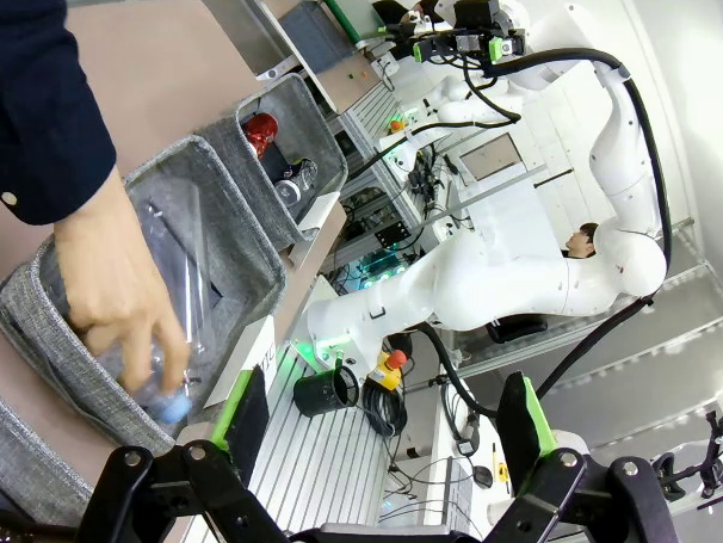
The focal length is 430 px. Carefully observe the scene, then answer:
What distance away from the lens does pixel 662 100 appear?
8.407 ft

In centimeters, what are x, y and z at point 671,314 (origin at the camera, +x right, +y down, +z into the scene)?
(242.9, 32.7, 277.8)

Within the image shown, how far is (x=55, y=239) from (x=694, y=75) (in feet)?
10.494

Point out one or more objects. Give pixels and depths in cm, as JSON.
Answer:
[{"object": "red can", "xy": [260, 133], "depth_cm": 68.2}]

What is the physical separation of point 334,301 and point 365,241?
1.226 meters

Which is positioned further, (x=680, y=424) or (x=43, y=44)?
(x=680, y=424)

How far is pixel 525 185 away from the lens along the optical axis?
1956 millimetres

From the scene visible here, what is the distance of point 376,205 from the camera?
2140 millimetres

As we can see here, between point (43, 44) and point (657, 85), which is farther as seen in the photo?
point (657, 85)

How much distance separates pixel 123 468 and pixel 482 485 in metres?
1.218

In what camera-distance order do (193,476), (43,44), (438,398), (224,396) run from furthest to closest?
1. (438,398)
2. (224,396)
3. (43,44)
4. (193,476)

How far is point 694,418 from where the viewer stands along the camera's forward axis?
2.182 metres

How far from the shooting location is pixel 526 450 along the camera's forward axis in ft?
0.375

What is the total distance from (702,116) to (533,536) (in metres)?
3.268

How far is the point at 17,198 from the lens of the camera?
20.6 centimetres

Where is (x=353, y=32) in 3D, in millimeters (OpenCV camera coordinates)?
(-32, -1098, 1788)

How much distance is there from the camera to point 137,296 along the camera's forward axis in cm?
28.3

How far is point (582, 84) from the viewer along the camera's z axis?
8.732 ft
